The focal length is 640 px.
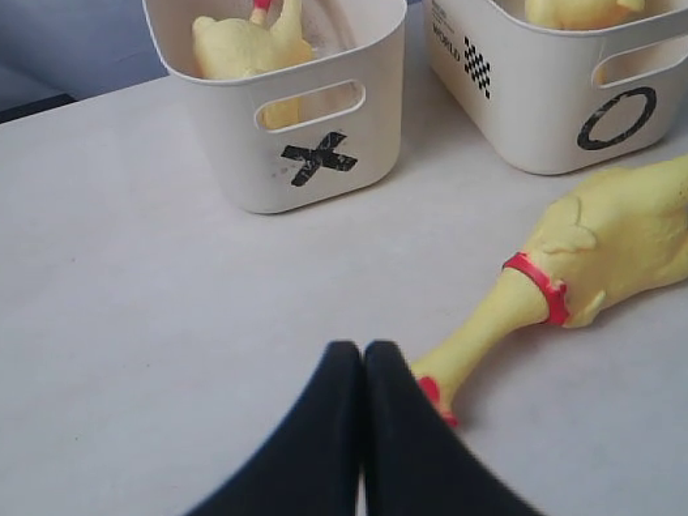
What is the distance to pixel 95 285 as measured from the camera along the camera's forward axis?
499 millimetres

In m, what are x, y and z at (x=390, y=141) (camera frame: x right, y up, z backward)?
(0.038, 0.093, -0.508)

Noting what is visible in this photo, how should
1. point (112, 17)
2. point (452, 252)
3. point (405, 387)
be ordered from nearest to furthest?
point (405, 387) → point (452, 252) → point (112, 17)

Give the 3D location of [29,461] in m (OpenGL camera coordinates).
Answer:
(-0.195, -0.126, -0.417)

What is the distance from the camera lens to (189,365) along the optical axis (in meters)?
0.448

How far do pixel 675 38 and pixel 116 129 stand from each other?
1.581ft

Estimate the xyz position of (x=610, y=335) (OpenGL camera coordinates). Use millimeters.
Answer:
(177, -51, -430)

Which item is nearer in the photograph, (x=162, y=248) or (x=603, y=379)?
(x=603, y=379)

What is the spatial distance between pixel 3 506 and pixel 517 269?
340 mm

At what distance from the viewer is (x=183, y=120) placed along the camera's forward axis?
0.614 m

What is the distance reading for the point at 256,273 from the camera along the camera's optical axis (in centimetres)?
49.1

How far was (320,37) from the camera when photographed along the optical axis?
2.137 feet

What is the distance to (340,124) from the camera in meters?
0.462

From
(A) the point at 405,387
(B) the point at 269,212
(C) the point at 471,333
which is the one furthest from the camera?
(B) the point at 269,212

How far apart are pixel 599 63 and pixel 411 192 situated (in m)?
0.172

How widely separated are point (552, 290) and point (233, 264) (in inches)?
9.44

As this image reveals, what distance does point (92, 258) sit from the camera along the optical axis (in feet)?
1.696

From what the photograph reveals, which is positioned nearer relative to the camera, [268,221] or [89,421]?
[89,421]

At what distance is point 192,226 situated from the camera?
528mm

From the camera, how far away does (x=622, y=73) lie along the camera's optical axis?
0.480 metres

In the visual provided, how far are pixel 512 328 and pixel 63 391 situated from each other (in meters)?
0.298

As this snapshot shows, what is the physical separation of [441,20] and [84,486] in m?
0.446

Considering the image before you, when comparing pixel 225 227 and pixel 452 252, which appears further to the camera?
pixel 225 227
